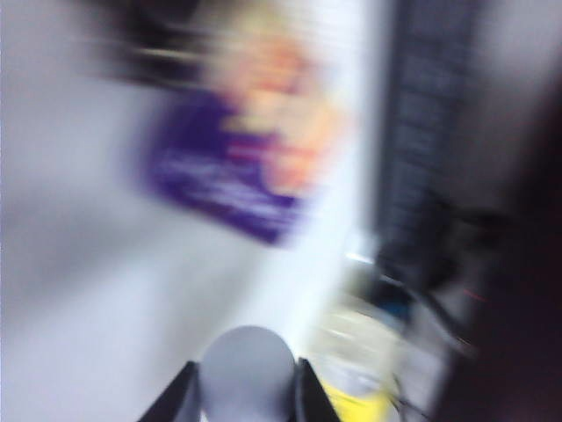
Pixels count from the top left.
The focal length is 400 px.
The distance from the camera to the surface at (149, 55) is 7.9 cm.
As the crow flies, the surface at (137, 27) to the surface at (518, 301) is 30.7 cm.
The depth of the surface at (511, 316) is 30.4 cm.
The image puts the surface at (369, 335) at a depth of 26.5 cm.
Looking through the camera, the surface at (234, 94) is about 11.1 cm away.
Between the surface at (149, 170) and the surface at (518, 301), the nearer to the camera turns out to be the surface at (149, 170).
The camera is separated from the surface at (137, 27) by 7.6 cm.
